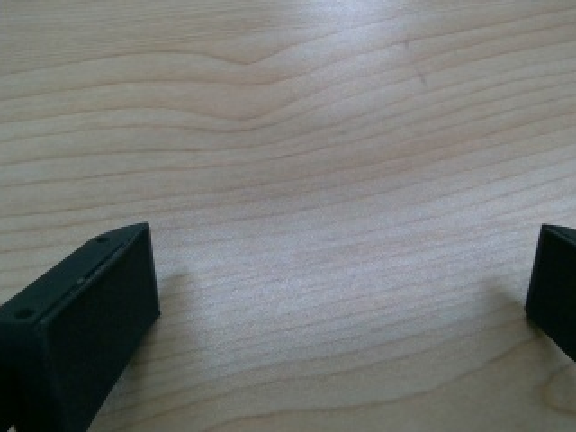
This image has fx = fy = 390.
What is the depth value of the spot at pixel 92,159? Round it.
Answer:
about 5in
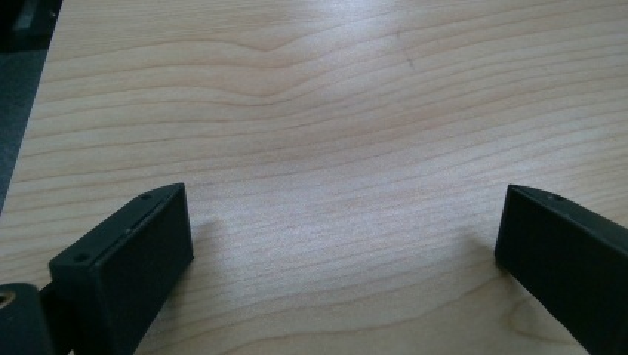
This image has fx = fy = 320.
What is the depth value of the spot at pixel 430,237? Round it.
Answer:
about 4in
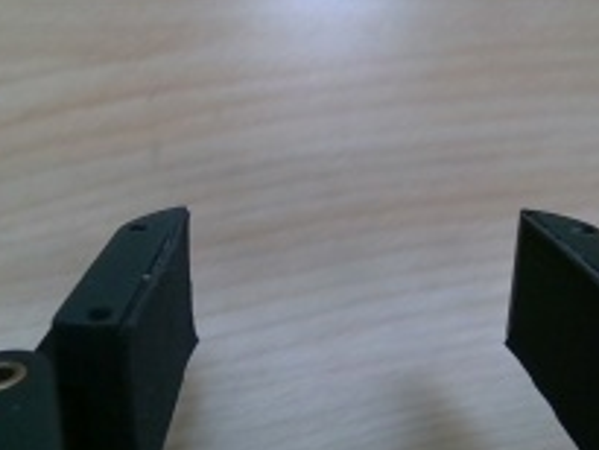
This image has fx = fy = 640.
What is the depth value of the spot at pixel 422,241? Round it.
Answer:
about 5in
